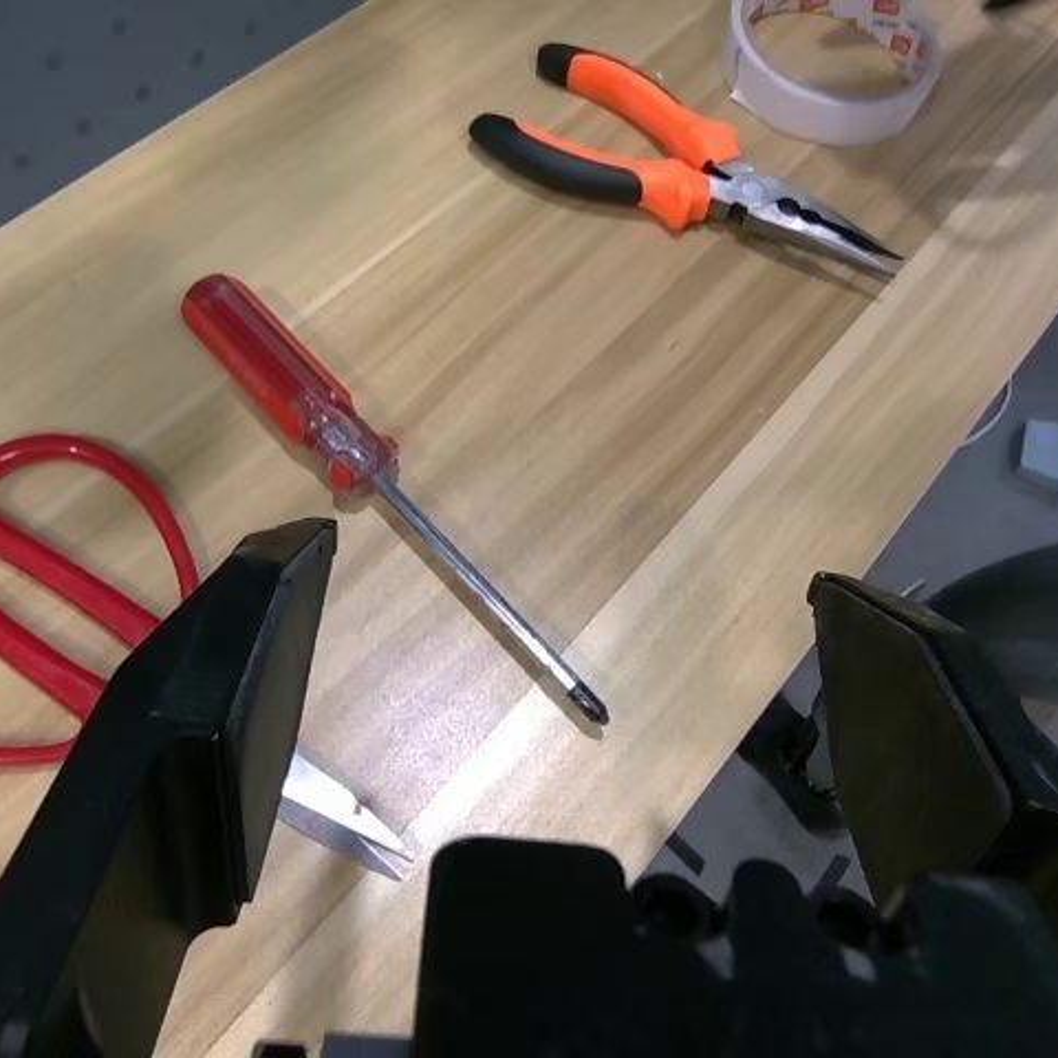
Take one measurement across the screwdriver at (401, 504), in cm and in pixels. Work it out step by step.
Actual size ~ 17.9 cm
Opposite edges: (193, 286), (607, 720)
Apparent size = sqrt((607 - 193)**2 + (720 - 286)**2) = 600 px
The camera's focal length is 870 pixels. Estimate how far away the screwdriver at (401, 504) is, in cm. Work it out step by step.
Depth = focal length * actual size / apparent size = 870 * 17.9 / 600 = 26.0 cm
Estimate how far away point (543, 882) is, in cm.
6.3
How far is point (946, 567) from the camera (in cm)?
89.0
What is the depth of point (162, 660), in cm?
8.8
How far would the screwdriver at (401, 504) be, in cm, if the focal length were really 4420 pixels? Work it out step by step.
Depth = focal length * actual size / apparent size = 4420 * 17.9 / 600 = 131.9 cm
